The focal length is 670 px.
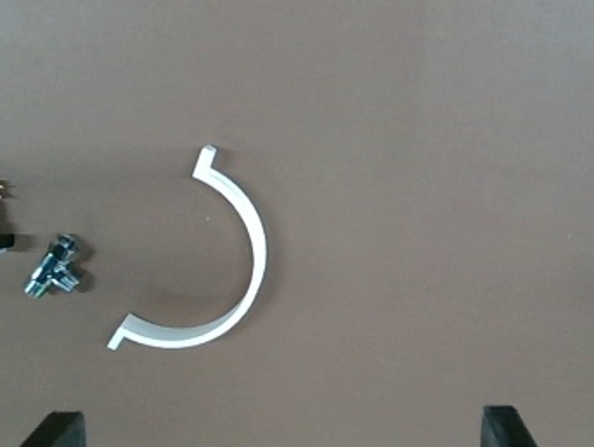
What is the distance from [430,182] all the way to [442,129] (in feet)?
0.15

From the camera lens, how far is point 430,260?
0.57m

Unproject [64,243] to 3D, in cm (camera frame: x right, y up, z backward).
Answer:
(-19.7, -1.6, -58.3)

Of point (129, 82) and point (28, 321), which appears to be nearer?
point (129, 82)

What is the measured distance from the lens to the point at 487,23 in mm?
524

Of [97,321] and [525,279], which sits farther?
[97,321]

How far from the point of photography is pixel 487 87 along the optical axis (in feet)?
1.76

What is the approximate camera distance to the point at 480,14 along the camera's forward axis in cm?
52.3

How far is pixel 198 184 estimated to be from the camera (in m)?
0.57

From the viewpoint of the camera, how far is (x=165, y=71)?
1.816 feet

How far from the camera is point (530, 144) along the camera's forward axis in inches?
21.43

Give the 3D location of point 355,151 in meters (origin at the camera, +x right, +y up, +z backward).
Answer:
(0.049, 0.060, -0.557)

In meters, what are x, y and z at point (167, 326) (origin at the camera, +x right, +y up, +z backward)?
(-0.114, -0.090, -0.606)

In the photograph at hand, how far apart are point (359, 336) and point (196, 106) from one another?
0.797 ft

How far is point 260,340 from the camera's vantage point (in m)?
0.60

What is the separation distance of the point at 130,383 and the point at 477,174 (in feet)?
1.17

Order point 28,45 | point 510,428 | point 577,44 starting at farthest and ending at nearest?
point 28,45 → point 577,44 → point 510,428

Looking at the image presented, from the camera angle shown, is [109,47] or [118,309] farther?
[118,309]

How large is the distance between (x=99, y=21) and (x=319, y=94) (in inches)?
7.50

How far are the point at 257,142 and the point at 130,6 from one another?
0.498ft

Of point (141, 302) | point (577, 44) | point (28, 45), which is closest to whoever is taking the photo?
point (577, 44)

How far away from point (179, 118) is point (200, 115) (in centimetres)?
1.8

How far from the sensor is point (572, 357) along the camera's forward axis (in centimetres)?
58.5
